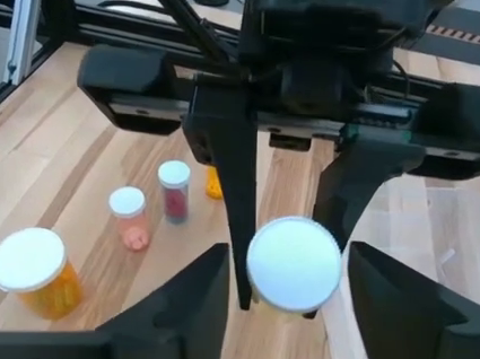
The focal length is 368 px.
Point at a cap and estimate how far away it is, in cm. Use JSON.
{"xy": [295, 262], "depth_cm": 10.2}
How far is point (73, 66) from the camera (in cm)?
47.9
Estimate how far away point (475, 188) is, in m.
0.419
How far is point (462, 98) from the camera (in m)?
0.142
